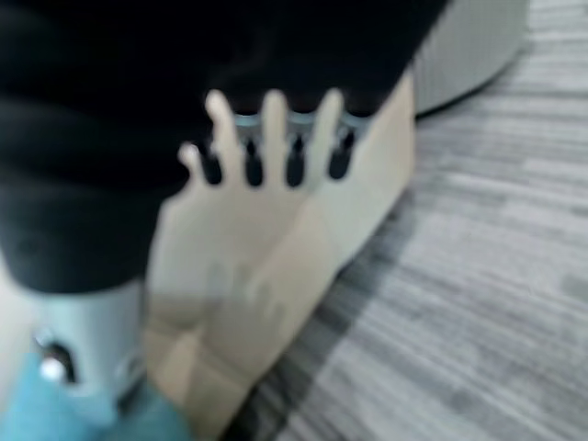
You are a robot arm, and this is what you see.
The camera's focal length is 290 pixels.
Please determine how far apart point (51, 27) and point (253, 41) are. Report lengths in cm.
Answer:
Around 4.2 cm.
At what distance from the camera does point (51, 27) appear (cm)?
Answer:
Its depth is about 5.8 cm.
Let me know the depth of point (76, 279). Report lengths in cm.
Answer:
14.4 cm, roughly.
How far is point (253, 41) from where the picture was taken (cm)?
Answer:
I'd estimate 7.1 cm.
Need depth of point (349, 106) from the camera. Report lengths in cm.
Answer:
Looks like 9.3 cm.
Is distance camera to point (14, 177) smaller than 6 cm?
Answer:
No
